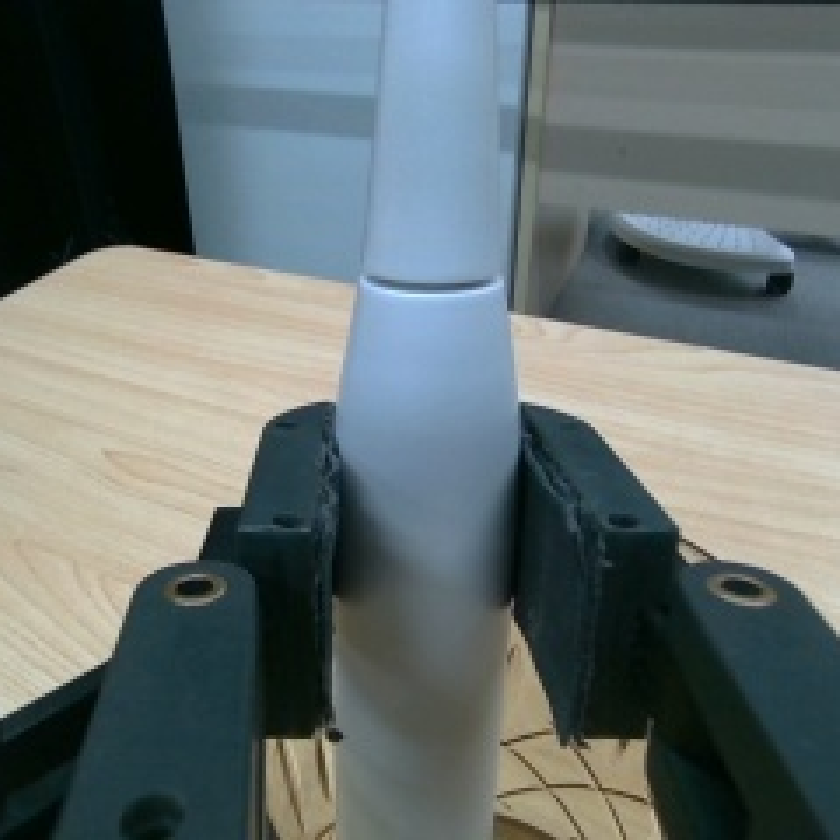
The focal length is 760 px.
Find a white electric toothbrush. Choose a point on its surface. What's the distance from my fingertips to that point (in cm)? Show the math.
Where the fingertips would meet: at (415, 464), depth ~ 11.2 cm
White electric toothbrush: at (425, 404), depth ~ 8.6 cm
Ahead = object depth - fingertip depth = 8.6 - 11.2 = -2.6 cm
Right of the fingertips ~ -0.1 cm
Down from the fingertips ~ -0.8 cm
Distance = sqrt(ahead**2 + right**2 + down**2) = sqrt((-2.6)**2 + (-0.1)**2 + (-0.8)**2) = 2.7 cm
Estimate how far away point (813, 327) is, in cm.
161.7
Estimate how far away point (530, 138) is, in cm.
130.4
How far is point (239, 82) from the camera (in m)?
1.43
